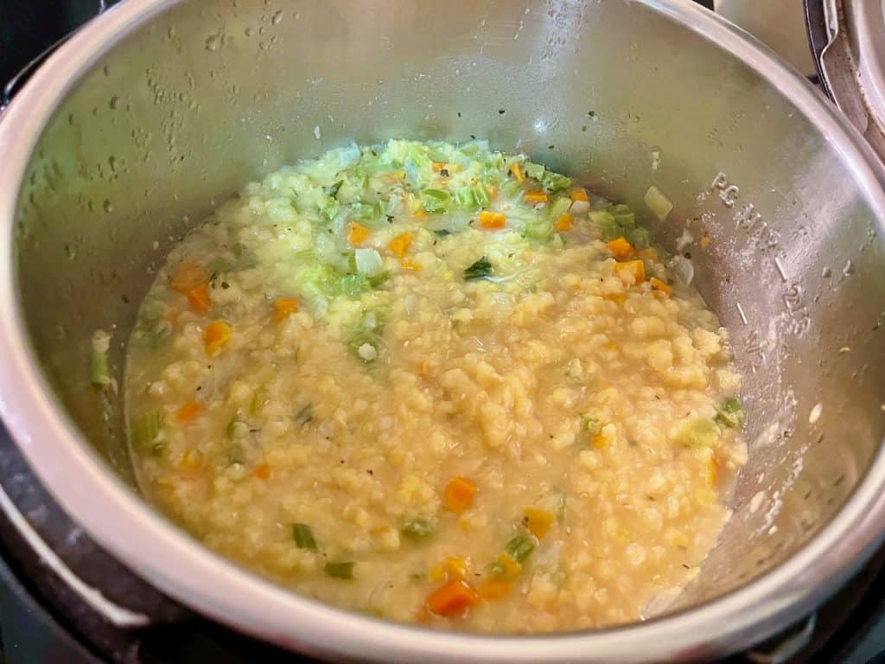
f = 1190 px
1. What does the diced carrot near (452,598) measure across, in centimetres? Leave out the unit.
1.0
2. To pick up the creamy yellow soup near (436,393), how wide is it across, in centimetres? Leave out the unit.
21.5
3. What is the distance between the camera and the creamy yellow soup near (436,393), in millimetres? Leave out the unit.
415
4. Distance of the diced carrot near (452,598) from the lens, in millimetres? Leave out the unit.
363
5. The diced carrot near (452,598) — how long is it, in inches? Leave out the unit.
0.6
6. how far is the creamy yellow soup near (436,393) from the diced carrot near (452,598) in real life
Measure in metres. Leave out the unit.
0.080
